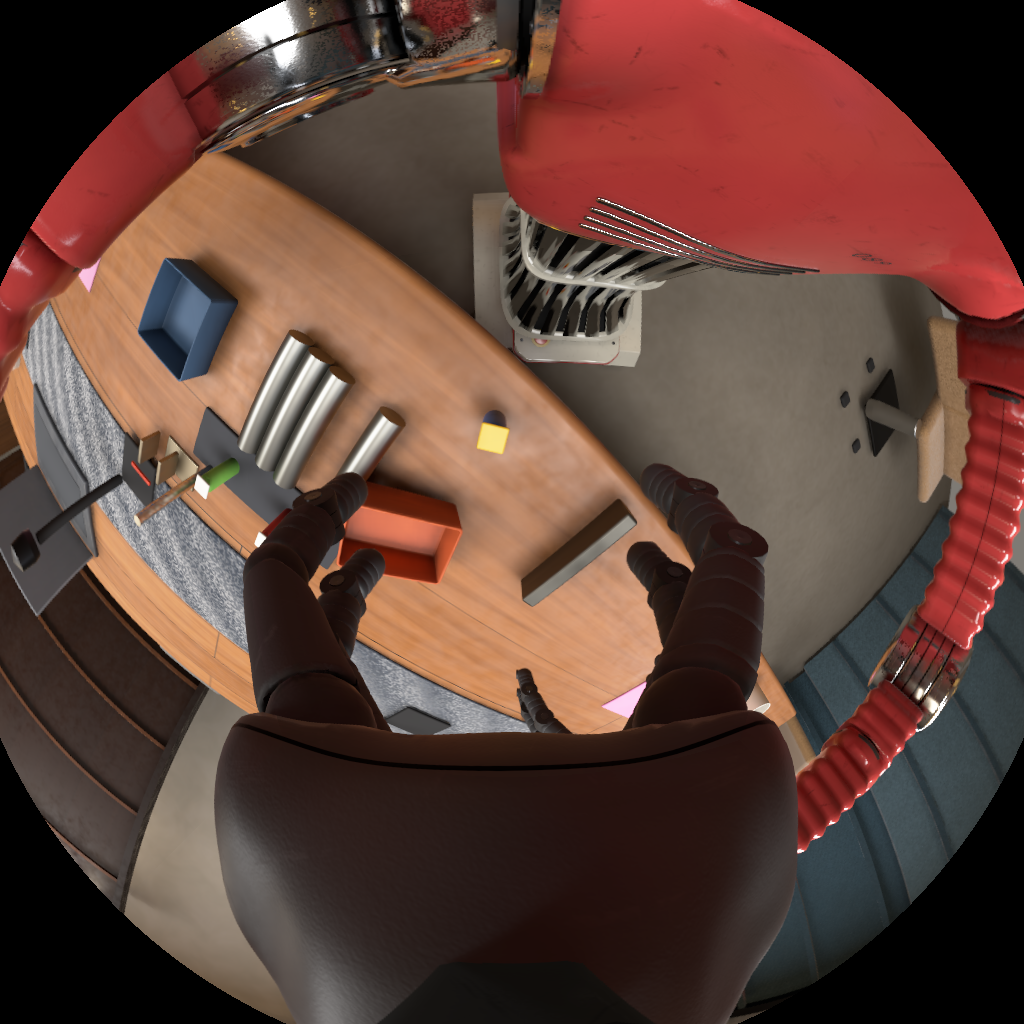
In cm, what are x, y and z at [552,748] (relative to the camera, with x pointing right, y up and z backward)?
(0.5, -2.6, -3.1)

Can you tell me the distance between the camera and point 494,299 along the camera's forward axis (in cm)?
80.0

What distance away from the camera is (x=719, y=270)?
0.82 m

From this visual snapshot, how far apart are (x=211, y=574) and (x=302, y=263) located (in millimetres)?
567

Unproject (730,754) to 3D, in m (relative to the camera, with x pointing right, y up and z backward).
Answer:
(0.024, -0.027, -0.025)

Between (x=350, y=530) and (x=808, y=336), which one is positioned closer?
(x=350, y=530)

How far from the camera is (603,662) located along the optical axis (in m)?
0.58

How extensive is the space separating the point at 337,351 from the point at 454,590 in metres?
0.36

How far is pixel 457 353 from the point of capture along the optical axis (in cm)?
33.0

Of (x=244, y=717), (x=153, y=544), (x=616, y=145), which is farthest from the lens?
(x=153, y=544)

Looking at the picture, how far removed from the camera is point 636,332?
2.768 ft

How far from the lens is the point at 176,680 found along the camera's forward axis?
139.5 cm

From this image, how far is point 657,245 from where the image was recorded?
18.7cm

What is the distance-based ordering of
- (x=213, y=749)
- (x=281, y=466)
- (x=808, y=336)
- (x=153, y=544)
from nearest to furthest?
1. (x=281, y=466)
2. (x=153, y=544)
3. (x=808, y=336)
4. (x=213, y=749)

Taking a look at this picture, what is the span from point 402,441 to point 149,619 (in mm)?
1100

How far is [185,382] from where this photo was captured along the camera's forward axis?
305 mm

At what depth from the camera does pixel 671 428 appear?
1.11 metres

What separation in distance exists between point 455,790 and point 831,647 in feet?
11.99

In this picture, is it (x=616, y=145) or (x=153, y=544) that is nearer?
(x=616, y=145)

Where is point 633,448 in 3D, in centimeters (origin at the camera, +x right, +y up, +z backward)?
(43.9, 22.9, -115.1)

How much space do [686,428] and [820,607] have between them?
2.05 meters

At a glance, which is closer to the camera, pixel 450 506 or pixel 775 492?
pixel 450 506

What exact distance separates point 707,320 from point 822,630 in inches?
108.18
